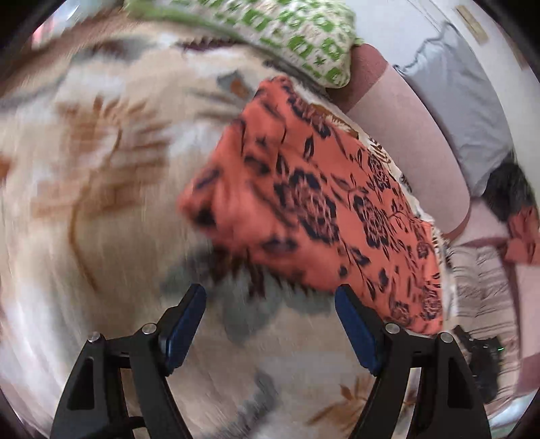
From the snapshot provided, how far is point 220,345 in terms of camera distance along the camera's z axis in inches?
4.60

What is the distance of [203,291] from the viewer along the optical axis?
101 mm

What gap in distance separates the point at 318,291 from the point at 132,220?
16.0cm

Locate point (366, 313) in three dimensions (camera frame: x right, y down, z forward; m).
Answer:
(0.043, 0.035, 0.079)

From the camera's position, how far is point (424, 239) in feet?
1.23

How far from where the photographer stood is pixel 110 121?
11.4cm

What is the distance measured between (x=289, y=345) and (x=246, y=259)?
7.6 centimetres

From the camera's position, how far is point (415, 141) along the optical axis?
43.5 centimetres

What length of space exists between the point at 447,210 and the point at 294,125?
0.70 metres

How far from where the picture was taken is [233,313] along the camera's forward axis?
0.13 m

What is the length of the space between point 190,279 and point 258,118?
136 millimetres

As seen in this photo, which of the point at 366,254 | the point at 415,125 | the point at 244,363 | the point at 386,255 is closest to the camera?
the point at 244,363

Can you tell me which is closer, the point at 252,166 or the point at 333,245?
the point at 252,166

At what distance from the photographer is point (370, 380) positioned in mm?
177

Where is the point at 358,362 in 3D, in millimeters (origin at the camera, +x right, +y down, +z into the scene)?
(95, 139, 175)

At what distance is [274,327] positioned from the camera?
0.14 metres

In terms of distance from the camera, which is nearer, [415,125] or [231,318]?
[231,318]
